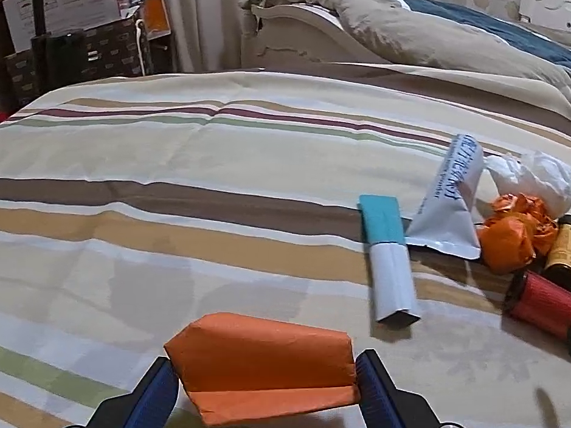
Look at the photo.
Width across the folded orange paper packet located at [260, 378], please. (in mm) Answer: approx. 31 millimetres
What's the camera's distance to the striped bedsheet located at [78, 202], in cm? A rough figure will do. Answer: approx. 23 centimetres
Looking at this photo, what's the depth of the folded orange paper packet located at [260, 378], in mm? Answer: approx. 111 millimetres
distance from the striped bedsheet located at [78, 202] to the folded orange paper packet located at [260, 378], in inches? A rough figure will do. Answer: approx. 7 inches
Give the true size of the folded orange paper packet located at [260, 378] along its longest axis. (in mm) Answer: approx. 55 millimetres
